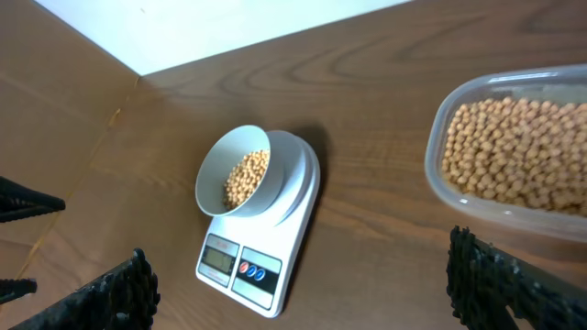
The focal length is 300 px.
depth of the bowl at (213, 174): 40 cm.
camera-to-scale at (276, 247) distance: 34 cm.
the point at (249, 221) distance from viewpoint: 37 cm.
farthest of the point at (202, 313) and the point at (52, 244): The point at (52, 244).
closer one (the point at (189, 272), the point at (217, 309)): The point at (217, 309).
